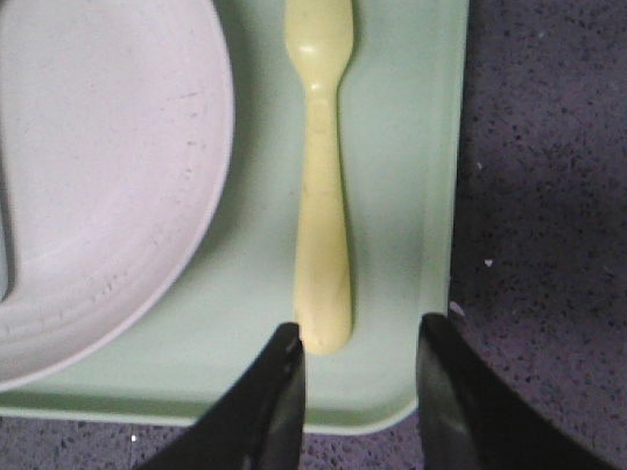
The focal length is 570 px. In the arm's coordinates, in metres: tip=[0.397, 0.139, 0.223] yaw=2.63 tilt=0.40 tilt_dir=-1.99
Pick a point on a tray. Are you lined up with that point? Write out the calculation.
Tray: at (161, 373)
Where the gripper would land: (382, 298)
Gap right in the image ≈ -0.085 m
Gap up in the image ≈ -0.026 m
Image right, in the arm's axes = (cos(yaw), sin(yaw)) = (cos(2.63), sin(2.63)) = (-0.872, 0.490)
Image up, in the arm's axes = (-sin(yaw), cos(yaw)) = (-0.490, -0.872)
Move = gap right * image right + gap up * image up = -0.085 * (-0.872, 0.490) + (-0.026) * (-0.490, -0.872) = (0.087, -0.019) m
Target = tip + move = (0.397, 0.139) + (0.087, -0.019) = (0.484, 0.120) m
Distance to move = sqrt(0.087^2 + (-0.019)^2) = 0.089 m
Lined up (within 0.02 m)? 0.089 >= 0.02, so no
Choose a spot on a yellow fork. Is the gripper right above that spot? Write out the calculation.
Yellow fork: at (319, 32)
Where the gripper would land: (382, 298)
Gap right in the image ≈ -0.021 m
Gap up in the image ≈ 0.102 m
Image right, in the arm's axes = (cos(yaw), sin(yaw)) = (cos(2.63), sin(2.63)) = (-0.872, 0.490)
Image up, in the arm's axes = (-sin(yaw), cos(yaw)) = (-0.490, -0.872)
Move = gap right * image right + gap up * image up = -0.021 * (-0.872, 0.490) + 0.102 * (-0.490, -0.872) = (-0.032, -0.099) m
Target = tip + move = (0.397, 0.139) + (-0.032, -0.099) = (0.365, 0.040) m
Distance to move = sqrt((-0.032)^2 + (-0.099)^2) = 0.104 m
Lined up (within 0.02 m)? 0.104 >= 0.02, so no
